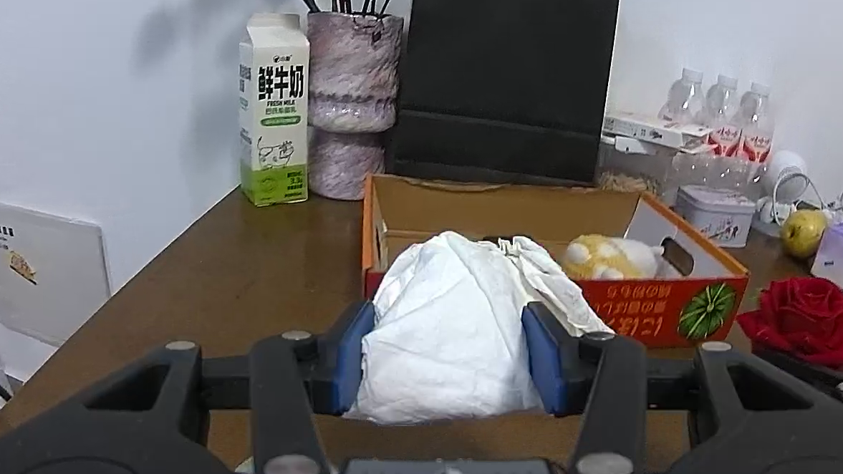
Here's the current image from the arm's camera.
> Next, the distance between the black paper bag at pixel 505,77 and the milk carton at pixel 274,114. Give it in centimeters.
28.3 centimeters
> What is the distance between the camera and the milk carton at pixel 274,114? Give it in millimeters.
616 millimeters
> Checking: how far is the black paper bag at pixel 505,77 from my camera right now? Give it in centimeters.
64.4 centimeters
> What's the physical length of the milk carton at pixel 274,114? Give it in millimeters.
239 millimeters
